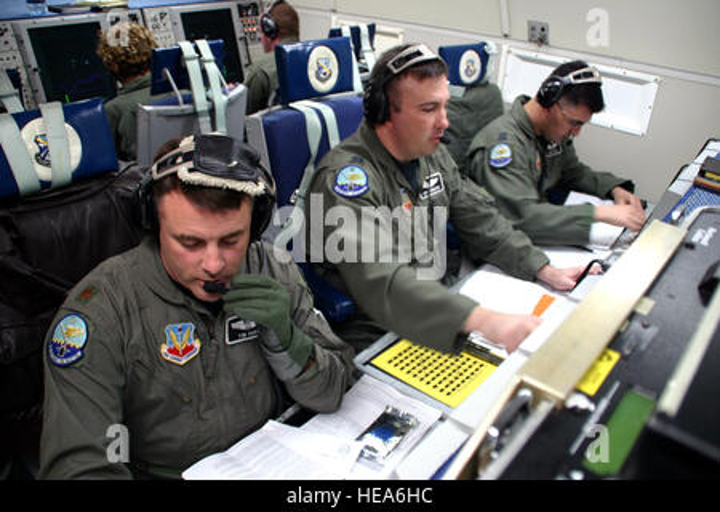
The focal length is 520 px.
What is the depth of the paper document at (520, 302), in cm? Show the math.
Endpoints: (458, 288), (576, 305)
Actual size ≈ 33.9 cm
Size in the image = √((576 − 458)² + (305 − 288)²) = 119 px
Depth = focal length × actual size / size in the image = 520 × 33.9 / 119 = 148.1 cm
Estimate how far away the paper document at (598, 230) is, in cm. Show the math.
Endpoints: (576, 191), (605, 250)
Actual size ≈ 23.3 cm
Size in the image = √((605 − 576)² + (250 − 191)²) = 66 px
Depth = focal length × actual size / size in the image = 520 × 23.3 / 66 = 183.6 cm
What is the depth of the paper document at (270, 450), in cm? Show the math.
Endpoints: (183, 472), (351, 472)
Actual size ≈ 31.3 cm
Size in the image = 351 − 183 = 168 px
Depth = focal length × actual size / size in the image = 520 × 31.3 / 168 = 96.9 cm
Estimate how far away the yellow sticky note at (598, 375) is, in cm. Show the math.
Endpoints: (614, 350), (583, 393)
Actual size ≈ 6.0 cm
Size in the image = √((614 − 583)² + (393 − 350)²) = 53 px
Depth = focal length × actual size / size in the image = 520 × 6.0 / 53 = 58.9 cm
